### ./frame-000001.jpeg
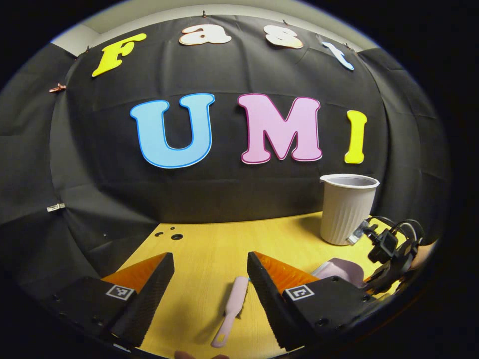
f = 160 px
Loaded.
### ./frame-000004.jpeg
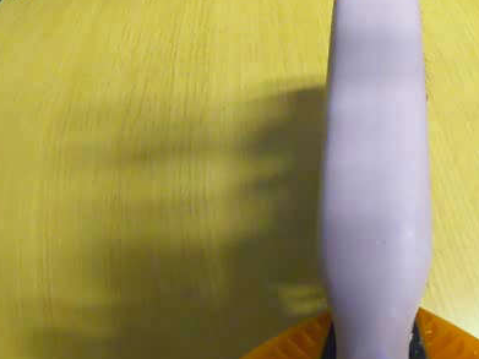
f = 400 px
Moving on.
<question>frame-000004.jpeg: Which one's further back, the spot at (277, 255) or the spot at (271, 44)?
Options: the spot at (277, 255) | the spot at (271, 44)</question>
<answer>the spot at (271, 44)</answer>
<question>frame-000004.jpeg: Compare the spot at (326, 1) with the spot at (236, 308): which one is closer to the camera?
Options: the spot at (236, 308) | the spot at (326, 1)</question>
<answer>the spot at (236, 308)</answer>
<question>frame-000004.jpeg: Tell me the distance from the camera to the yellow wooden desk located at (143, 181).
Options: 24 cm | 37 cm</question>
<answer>24 cm</answer>
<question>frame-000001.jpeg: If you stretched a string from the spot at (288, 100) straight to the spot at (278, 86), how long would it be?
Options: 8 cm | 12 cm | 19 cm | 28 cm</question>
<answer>8 cm</answer>
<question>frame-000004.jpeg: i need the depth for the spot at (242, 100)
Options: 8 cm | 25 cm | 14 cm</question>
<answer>25 cm</answer>
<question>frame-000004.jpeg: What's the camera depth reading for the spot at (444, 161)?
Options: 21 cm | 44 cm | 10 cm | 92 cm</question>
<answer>21 cm</answer>
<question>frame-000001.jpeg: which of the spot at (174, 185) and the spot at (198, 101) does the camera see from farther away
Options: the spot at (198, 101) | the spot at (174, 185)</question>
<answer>the spot at (174, 185)</answer>
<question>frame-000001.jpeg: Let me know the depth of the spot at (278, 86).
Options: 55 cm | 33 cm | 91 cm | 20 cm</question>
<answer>55 cm</answer>
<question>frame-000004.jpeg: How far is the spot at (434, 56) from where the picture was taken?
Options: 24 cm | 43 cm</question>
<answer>24 cm</answer>
